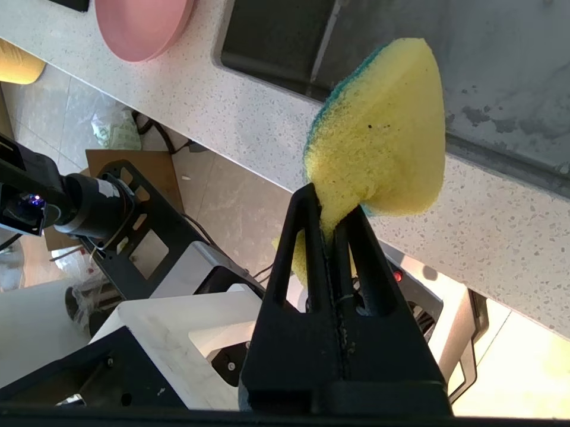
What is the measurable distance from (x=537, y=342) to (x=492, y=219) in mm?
992

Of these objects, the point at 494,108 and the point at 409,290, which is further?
the point at 409,290

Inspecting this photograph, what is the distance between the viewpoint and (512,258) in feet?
1.024

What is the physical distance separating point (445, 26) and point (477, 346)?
0.954 metres

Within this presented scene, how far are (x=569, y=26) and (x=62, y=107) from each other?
7.789 feet

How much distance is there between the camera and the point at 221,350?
1.685 feet

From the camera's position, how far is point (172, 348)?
0.283 metres

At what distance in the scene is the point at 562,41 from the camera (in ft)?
1.457

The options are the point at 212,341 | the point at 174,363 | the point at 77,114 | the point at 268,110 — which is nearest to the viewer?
the point at 174,363

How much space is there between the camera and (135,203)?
57.9 cm

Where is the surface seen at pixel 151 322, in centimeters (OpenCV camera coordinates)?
(-10.2, 8.3, 29.2)

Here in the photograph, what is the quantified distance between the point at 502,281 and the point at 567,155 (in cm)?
23.7

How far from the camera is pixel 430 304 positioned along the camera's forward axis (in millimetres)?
974

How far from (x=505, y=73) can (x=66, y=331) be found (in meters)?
1.940

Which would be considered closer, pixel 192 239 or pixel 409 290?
pixel 192 239

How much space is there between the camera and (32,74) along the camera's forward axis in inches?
87.38

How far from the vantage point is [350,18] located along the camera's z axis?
0.591 metres

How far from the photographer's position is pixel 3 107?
8.440ft

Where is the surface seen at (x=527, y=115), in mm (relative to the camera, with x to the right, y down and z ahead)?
(298, -121, 468)

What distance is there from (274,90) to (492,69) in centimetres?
28.7

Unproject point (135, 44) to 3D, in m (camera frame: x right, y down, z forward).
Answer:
(-0.208, -0.234, 0.532)

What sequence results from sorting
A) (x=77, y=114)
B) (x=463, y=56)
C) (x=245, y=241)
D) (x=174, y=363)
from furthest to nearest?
(x=77, y=114) > (x=245, y=241) > (x=463, y=56) > (x=174, y=363)

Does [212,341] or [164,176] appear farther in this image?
[164,176]
